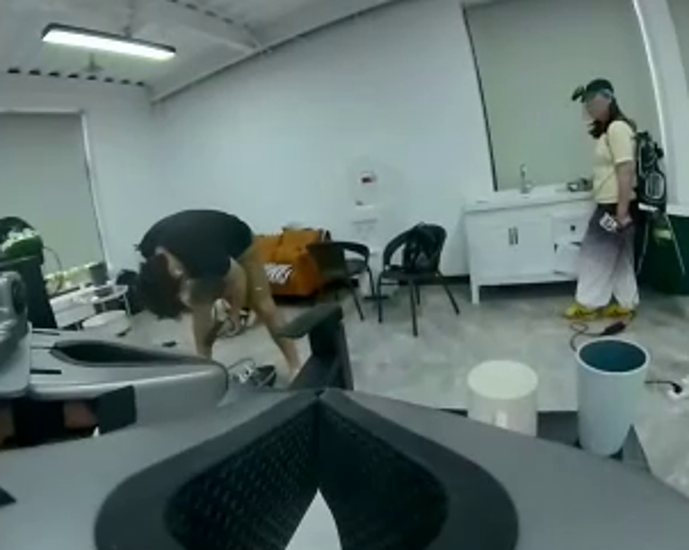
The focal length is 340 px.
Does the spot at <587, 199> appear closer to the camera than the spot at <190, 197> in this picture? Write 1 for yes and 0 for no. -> 1
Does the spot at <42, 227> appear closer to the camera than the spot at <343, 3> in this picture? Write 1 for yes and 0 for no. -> 0
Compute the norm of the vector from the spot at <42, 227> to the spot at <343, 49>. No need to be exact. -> 3.6 meters
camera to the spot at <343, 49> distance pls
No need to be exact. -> 2.8 meters
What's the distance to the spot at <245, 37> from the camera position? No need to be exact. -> 2.8 meters
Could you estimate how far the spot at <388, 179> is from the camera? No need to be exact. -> 3.0 meters
